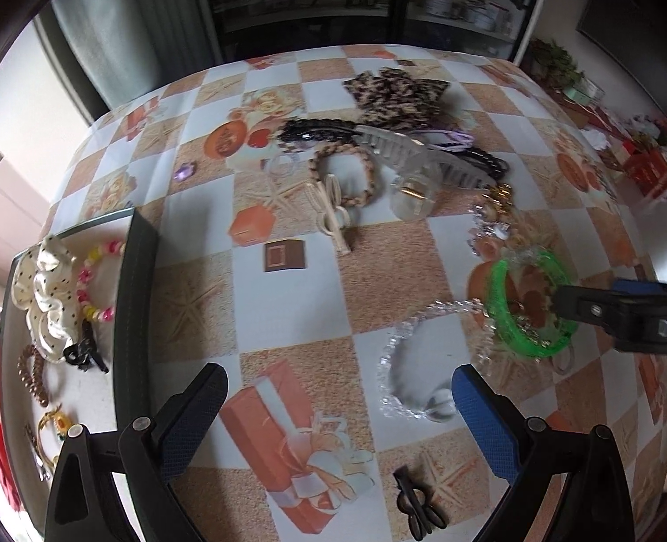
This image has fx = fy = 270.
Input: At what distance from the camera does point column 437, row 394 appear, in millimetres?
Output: about 131 mm
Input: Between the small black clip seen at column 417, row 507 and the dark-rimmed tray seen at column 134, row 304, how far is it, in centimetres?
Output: about 20.5 cm
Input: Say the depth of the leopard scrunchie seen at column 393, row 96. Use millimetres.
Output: about 186 mm
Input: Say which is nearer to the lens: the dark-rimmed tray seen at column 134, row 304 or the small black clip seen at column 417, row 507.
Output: the small black clip
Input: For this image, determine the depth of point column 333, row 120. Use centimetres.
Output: about 20.2 cm
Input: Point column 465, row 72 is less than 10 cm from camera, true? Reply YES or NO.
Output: NO
